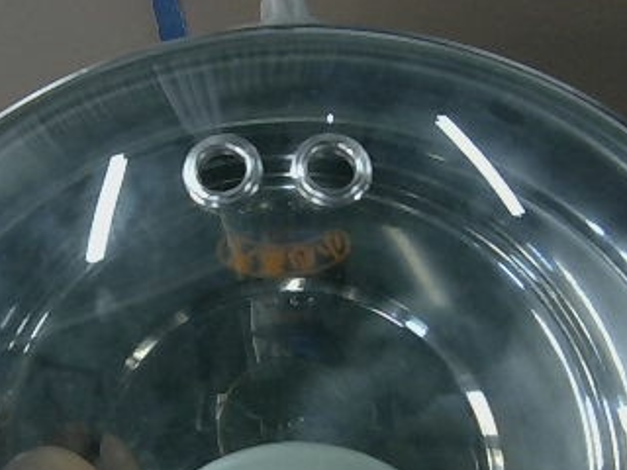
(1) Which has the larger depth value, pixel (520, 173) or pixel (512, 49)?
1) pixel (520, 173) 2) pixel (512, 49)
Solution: 2) pixel (512, 49)
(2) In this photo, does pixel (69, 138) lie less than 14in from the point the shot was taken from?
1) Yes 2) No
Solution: 1) Yes
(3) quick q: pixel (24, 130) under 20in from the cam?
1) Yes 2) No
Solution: 1) Yes
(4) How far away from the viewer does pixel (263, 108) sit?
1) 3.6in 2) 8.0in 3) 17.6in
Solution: 2) 8.0in
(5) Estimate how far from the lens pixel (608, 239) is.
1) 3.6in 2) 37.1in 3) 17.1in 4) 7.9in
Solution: 4) 7.9in
